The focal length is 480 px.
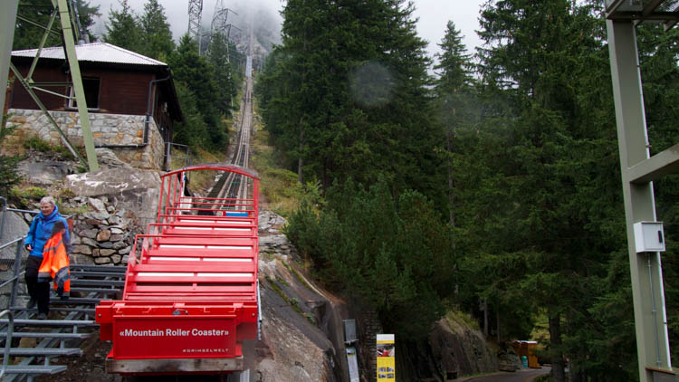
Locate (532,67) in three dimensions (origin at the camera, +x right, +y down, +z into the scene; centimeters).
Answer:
(719, -459, 1783)

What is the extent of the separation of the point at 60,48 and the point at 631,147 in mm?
21751

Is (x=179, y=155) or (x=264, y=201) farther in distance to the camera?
(x=179, y=155)

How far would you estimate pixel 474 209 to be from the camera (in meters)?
17.5

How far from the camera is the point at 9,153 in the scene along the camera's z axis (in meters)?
17.5

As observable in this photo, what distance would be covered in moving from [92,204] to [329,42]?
59.2ft

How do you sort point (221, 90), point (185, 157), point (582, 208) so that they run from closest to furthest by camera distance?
point (582, 208)
point (185, 157)
point (221, 90)

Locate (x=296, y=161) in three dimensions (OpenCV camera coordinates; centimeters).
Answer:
(-287, -197, 3203)

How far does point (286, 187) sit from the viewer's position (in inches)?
992

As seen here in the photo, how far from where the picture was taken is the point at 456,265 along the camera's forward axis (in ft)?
65.2

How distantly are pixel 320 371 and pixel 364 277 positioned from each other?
436cm

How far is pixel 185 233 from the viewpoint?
9.91 metres

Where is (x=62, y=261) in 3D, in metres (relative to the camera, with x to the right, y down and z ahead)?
(-4.24, 1.08, 7.35)

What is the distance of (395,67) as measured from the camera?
28.0 meters

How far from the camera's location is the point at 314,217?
15.8 meters

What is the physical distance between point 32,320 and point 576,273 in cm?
1448

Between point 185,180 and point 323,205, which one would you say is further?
point 323,205

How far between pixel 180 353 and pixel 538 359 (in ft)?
110

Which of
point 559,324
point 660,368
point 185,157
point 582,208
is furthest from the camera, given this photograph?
point 185,157

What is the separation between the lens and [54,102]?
19109mm

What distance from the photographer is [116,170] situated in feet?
41.7

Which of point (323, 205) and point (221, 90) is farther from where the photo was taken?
point (221, 90)

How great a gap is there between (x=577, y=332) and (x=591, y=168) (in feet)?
15.2
